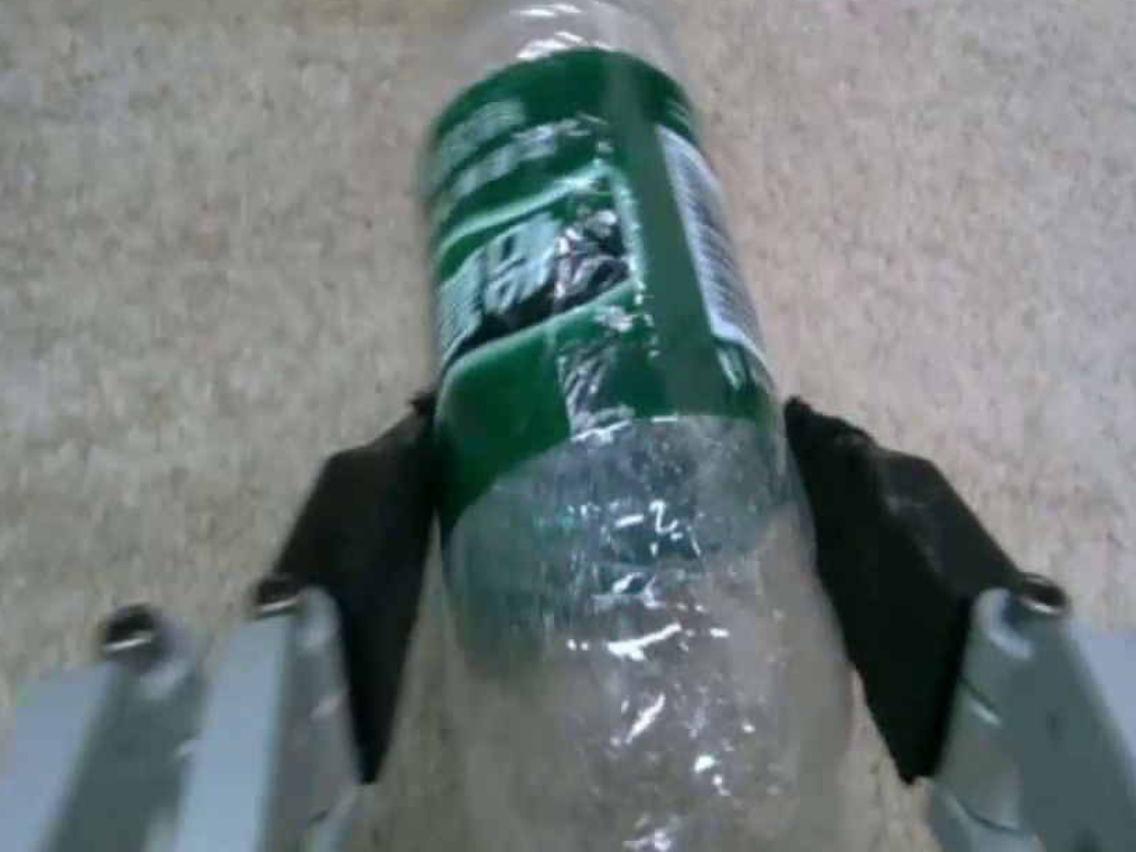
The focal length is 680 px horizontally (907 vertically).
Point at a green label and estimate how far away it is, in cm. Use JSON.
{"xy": [593, 304], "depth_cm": 10.5}
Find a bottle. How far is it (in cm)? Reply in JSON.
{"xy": [542, 199], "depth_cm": 11.2}
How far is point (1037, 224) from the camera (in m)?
0.21
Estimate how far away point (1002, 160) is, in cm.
22.4
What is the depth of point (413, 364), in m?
0.16
